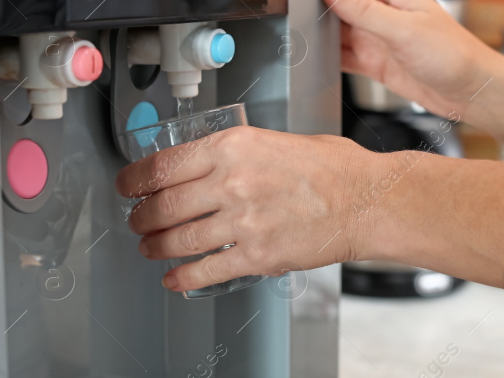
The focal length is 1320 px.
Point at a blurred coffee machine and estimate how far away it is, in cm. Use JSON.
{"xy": [402, 133], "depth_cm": 150.9}
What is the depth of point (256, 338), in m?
0.95
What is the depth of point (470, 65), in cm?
112.6
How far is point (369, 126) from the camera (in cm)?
152.3
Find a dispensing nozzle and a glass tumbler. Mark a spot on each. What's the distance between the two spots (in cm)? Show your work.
Dispensing nozzle: at (55, 69), depth ≈ 78.2 cm
Glass tumbler: at (190, 144), depth ≈ 82.7 cm
Difference in the image plane ≈ 8.5 cm
Depth difference = 82.7 - 78.2 = 4.5 cm
Distance = sqrt(difference in the image plane^2 + depth difference^2) = sqrt(8.5^2 + 4.5^2) = 9.6 cm
